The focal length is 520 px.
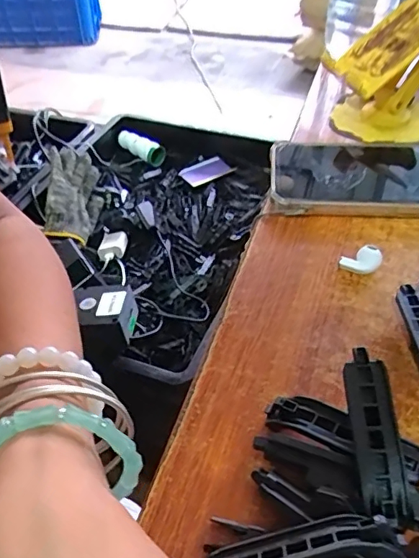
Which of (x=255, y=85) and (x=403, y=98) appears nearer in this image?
(x=403, y=98)

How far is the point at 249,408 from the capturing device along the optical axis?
0.823 ft

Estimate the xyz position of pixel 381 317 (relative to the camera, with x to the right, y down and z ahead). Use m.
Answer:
(0.098, 0.022, 0.293)

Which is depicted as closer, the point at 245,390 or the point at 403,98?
the point at 245,390

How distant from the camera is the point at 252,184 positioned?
976mm

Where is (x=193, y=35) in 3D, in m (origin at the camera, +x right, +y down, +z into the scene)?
(-0.069, -1.038, 2.268)

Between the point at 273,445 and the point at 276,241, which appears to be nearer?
the point at 273,445

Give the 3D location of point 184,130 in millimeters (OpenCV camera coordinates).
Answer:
(-50, -302, 1072)

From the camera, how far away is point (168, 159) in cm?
109.3

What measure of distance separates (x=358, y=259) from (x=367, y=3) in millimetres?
318

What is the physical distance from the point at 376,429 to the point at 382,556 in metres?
0.049

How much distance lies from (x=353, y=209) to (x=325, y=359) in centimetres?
12.7

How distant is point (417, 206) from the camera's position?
0.350m

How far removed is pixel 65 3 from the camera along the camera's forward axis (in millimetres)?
2128

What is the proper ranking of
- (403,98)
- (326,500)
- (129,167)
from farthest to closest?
(129,167) > (403,98) > (326,500)

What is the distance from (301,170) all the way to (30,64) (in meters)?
1.797

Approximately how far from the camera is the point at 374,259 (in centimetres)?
31.0

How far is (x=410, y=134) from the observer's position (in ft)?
1.449

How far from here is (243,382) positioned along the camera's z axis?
0.262 metres

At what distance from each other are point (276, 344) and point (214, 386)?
44 millimetres

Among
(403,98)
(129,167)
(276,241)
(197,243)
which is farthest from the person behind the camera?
(129,167)

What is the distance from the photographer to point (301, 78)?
1921 mm

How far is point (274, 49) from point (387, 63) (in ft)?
6.245
